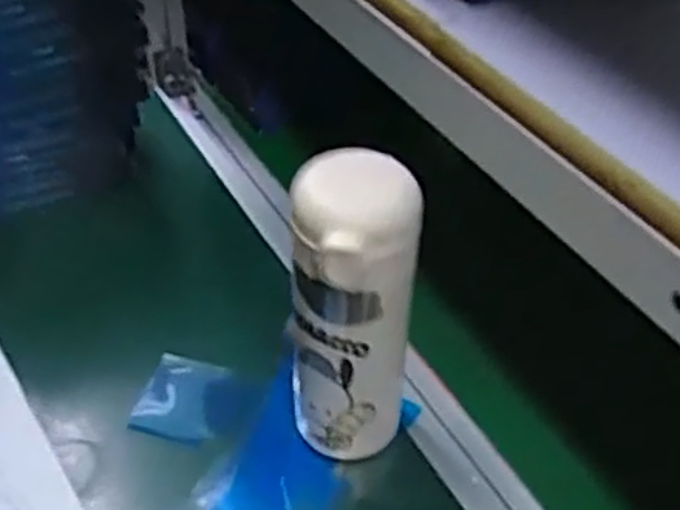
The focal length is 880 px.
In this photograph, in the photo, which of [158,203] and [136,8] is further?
[158,203]

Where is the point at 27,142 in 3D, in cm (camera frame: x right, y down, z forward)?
(-23.9, -8.5, 66.8)

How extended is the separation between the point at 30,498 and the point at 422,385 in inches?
11.39

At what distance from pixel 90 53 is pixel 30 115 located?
0.213ft

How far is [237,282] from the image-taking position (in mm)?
729

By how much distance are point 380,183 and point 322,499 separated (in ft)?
0.639

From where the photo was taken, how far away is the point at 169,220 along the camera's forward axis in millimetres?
732

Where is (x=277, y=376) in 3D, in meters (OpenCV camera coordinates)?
(-0.041, 0.079, 0.573)

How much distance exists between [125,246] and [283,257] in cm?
13.3

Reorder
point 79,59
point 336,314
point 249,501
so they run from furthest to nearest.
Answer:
point 79,59 > point 249,501 > point 336,314

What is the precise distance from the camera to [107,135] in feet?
2.268

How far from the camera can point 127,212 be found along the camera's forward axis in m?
0.719

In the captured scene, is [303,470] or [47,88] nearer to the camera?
[303,470]

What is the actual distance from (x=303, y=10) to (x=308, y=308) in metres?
0.238

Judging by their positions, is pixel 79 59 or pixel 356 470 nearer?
pixel 356 470

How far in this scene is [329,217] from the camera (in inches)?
15.87

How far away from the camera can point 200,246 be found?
73.8 cm

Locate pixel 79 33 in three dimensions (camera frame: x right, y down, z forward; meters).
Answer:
(-0.188, -0.160, 0.634)

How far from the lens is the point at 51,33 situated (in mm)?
627

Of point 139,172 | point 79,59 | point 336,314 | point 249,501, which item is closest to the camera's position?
point 336,314

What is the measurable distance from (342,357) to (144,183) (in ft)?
1.067

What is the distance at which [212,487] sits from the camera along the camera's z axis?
0.496 m

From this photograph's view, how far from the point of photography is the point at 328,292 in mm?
433
